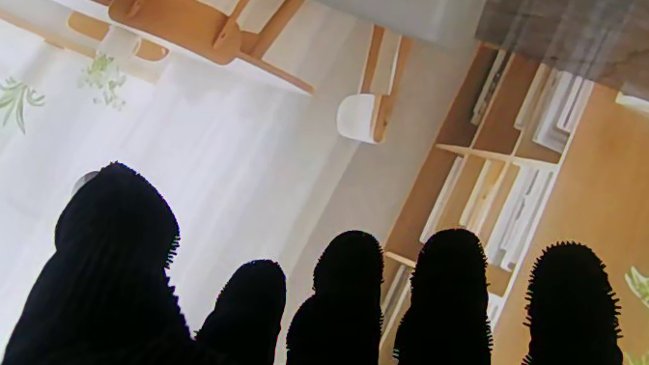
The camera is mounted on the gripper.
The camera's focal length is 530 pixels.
What depth would a depth sensor at the camera report for the point at (382, 140)? No need to be exact. -> 20 inches
What depth would a depth sensor at the camera report for the point at (12, 180)? No need to be exact. -> 22 inches
What depth would a depth sensor at the camera report for the point at (625, 14)? No need to be exact. -> 13 inches
What depth would a depth sensor at the camera report for the point at (118, 54)? No need to be exact. -> 22 inches
What depth would a depth sensor at the camera report for the point at (550, 216)? No need to be exact. -> 18 inches
What depth would a depth sensor at the camera report for the point at (305, 161)? No need to be exact. -> 20 inches
